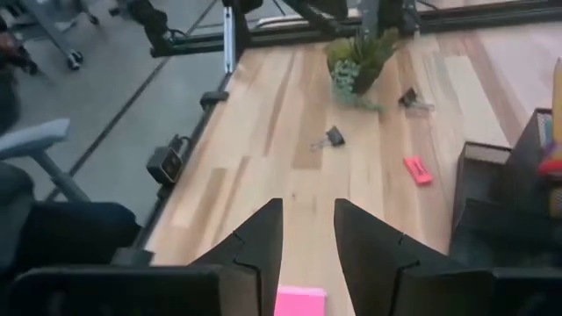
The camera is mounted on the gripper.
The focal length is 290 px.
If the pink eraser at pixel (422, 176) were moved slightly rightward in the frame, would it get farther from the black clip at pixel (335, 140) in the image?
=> yes
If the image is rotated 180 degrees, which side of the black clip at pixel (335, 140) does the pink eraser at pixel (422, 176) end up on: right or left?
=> left
